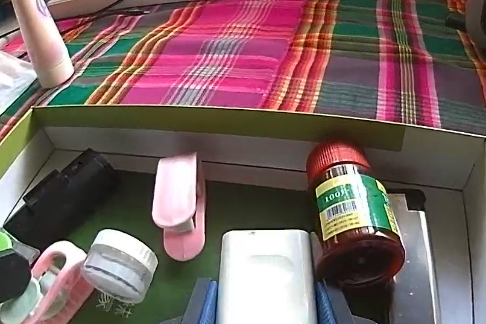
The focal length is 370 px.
How wide must the gripper open to fit around the red-capped bottle at pixel <353, 213>?
A: 0.013 meters
B: 0.027 meters
B
Depth to the red-capped bottle at pixel <353, 213>, please.
A: 0.120 meters
B: 0.224 meters
C: 0.416 meters
A
Do you think the open box at pixel <476, 183> or the white USB charger at pixel <266, 288> is closer to the camera?
A: the open box
B: the white USB charger
B
